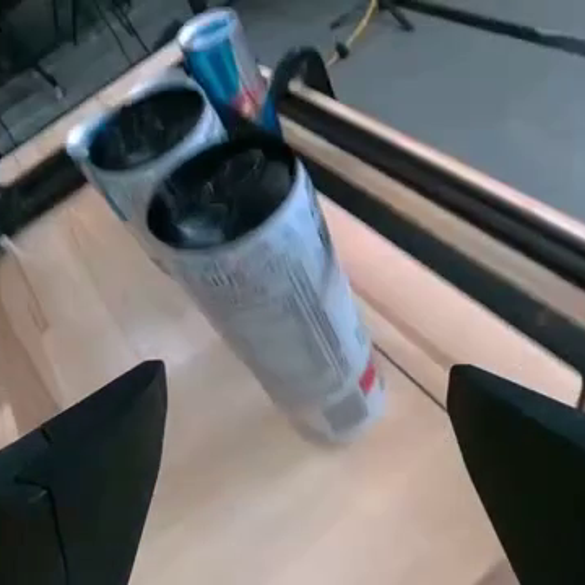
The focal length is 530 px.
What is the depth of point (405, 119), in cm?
180.0
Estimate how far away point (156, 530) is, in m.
0.28
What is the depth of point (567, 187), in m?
1.40
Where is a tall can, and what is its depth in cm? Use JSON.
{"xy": [143, 135], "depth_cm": 22.0}
